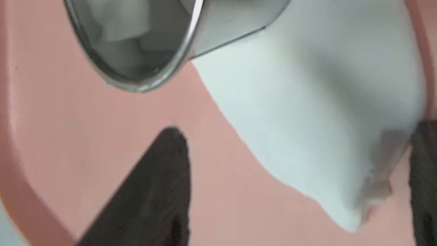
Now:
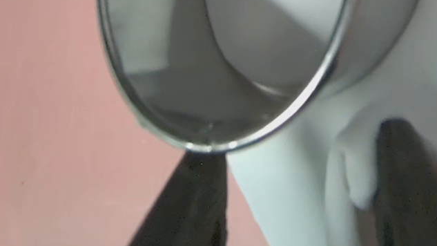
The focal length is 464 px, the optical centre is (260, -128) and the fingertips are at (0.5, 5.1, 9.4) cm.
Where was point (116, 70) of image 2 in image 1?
[86, 47]
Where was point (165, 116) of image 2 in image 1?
[128, 70]
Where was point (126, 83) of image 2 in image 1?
[95, 54]
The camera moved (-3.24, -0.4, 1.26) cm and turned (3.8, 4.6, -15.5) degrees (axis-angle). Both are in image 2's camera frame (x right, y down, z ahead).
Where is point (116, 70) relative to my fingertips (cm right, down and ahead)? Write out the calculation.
Same point in image 1: (86, 47)
Lens distortion: small
With the camera's turn undone = (86, 47) rotated by (-3.8, -4.6, 15.5) degrees = (-11, 28)
Parallax in x = -11 − 116 = -127 px
Pixels from centre = -11 − 260 = -271 px
Depth = (focal length × move right − pixels from centre × move ahead) / parallax = (464 × (-3.24) − (-271) × 1.26) / (-127) = (-1503.36 − (-341.46)) / (-127) = -1161.9 / (-127) = 9.1 cm
Right of the camera ≈ -2.9 cm
Down from the camera ≈ 3.6 cm
From the fingertips = (right, down, depth) − fingertips = (-2.9, 3.6, 9.1) − (0.5, 5.1, 9.4) = (-3.4, -1.5, -0.3) cm
Between the fingers? maybe
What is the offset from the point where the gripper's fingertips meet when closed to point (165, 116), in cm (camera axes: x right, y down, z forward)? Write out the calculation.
Same point in image 1: (128, 70)
Lens distortion: small
With the camera's turn undone = (128, 70) rotated by (-3.8, -4.6, 15.5) degrees = (27, 63)
Parallax in x = 27 − 165 = -138 px
Pixels from centre = 27 − 260 = -233 px
Depth = (focal length × move right − pixels from centre × move ahead) / parallax = (464 × (-3.24) − (-233) × 1.26) / (-138) = (-1503.36 − (-293.58)) / (-138) = -1209.78 / (-138) = 8.8 cm
Right of the camera ≈ -1.8 cm
Down from the camera ≈ 4.3 cm
From the fingertips = (right, down, depth) − fingertips = (-1.8, 4.3, 8.8) − (0.5, 5.1, 9.4) = (-2.3, -0.8, -0.6) cm
Between the fingers? maybe
